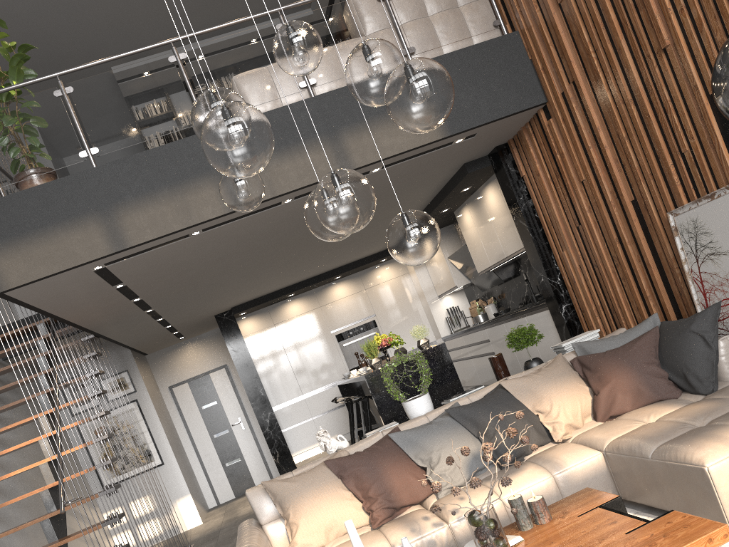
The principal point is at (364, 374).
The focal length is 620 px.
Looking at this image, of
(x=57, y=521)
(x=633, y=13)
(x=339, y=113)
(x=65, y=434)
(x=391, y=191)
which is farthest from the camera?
(x=65, y=434)

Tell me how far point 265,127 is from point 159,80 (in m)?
3.09

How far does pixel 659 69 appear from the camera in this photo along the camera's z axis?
3.79 meters

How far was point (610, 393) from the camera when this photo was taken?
392 centimetres

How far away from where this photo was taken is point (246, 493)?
4007mm

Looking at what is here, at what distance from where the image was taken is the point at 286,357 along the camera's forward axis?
9206 millimetres

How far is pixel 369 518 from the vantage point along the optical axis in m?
3.72

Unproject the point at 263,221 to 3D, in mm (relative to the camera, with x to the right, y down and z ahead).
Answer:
(-814, -1243, 5035)

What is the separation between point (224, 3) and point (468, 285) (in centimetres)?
483

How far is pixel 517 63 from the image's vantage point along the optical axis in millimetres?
4889

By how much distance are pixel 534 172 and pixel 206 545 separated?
526 cm

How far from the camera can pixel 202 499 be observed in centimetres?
967

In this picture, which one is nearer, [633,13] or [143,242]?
[633,13]

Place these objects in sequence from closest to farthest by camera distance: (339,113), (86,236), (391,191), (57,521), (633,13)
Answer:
(633,13), (86,236), (339,113), (57,521), (391,191)

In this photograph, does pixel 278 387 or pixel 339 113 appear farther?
pixel 278 387

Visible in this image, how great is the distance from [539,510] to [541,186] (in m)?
3.64

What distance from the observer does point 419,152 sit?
4.90 meters

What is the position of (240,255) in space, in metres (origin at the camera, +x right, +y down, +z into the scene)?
(-1.16, -1.13, 5.87)

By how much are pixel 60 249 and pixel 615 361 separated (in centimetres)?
377

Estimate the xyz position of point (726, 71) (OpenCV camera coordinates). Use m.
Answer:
(0.81, -0.68, 1.40)

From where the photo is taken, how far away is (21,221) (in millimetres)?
4222

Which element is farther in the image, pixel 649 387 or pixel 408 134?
pixel 408 134

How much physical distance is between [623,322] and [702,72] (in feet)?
6.70
